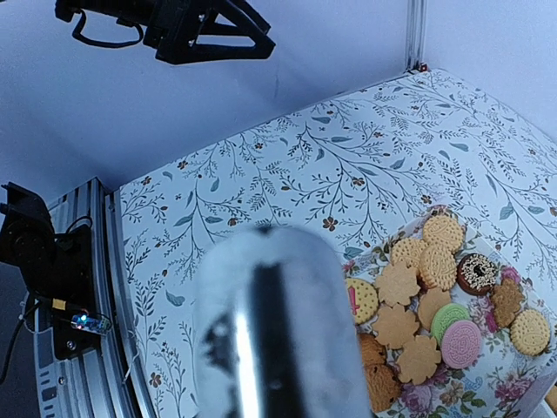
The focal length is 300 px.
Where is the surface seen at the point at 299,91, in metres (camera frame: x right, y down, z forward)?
(0.040, -0.230, 0.553)

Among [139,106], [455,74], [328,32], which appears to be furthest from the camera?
[455,74]

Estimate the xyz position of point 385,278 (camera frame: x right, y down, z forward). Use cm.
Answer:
(9.9, 6.6, 26.1)

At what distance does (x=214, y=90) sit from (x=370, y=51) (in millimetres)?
340

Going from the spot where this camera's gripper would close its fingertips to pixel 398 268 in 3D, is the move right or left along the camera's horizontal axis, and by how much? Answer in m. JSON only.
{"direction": "right", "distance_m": 0.110}

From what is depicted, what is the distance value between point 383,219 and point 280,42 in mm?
353

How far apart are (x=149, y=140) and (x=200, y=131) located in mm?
96

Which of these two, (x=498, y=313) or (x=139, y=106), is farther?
(x=139, y=106)

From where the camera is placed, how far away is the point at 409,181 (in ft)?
1.169

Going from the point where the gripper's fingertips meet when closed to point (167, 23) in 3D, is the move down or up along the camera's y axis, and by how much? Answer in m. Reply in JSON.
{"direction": "up", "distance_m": 0.189}

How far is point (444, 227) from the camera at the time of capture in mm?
288

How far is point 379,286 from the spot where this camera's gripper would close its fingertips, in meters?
0.193

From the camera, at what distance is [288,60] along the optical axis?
0.495m

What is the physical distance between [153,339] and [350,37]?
1.956 feet

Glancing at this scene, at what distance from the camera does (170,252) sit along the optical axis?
34.0 centimetres

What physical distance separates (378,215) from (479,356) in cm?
19.1

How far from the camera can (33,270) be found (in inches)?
9.20

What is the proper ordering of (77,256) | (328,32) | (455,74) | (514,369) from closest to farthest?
(514,369) → (77,256) → (328,32) → (455,74)

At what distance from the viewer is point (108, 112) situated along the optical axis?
41.1cm

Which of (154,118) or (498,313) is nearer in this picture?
(498,313)

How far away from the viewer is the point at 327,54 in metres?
0.519

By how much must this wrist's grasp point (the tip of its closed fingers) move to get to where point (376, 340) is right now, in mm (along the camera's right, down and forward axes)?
(81, 61, 133)

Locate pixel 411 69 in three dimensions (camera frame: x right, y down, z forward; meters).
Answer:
(0.315, -0.331, 0.608)

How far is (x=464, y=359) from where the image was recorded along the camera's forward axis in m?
0.200

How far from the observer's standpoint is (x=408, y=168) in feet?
1.217

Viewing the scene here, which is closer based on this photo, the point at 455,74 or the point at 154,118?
the point at 154,118

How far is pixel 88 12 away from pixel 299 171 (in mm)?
384
